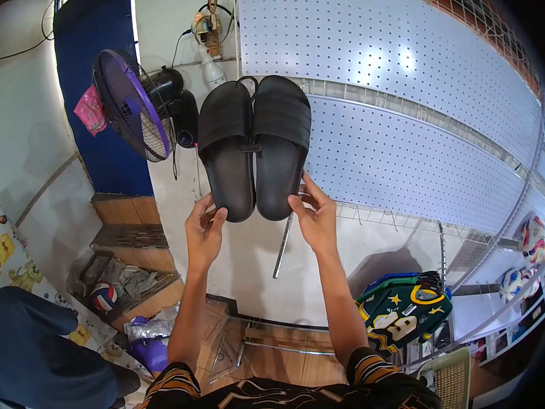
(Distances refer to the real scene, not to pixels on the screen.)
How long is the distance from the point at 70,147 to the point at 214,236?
59.40 inches

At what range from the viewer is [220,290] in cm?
129.8

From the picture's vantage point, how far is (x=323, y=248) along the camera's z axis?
0.35 metres

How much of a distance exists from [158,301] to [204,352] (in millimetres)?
469

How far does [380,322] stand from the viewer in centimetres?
87.2

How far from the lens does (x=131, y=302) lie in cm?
103.3

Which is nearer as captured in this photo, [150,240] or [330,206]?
[330,206]

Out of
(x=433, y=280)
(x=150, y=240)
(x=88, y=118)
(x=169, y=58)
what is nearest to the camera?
(x=88, y=118)

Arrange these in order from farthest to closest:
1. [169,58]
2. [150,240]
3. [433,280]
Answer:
[150,240] → [433,280] → [169,58]

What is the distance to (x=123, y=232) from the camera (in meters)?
1.23

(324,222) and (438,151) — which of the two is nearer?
(324,222)

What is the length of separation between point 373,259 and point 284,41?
116.3cm

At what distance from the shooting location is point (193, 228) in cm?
36.3

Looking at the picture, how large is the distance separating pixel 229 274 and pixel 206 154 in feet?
3.20

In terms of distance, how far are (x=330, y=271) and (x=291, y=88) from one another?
1.126ft

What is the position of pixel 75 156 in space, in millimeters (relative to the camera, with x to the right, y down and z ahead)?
(-1330, -347, 920)

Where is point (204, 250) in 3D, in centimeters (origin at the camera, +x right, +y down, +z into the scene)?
(-12.2, 8.3, 35.5)

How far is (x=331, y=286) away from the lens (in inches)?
13.82

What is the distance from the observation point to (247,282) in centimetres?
118.7

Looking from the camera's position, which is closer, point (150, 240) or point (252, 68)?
point (252, 68)

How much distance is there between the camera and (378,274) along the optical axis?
119.2cm

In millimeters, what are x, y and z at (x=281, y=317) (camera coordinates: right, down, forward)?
(81, 811, 1352)

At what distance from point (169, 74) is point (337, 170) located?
22.84 inches
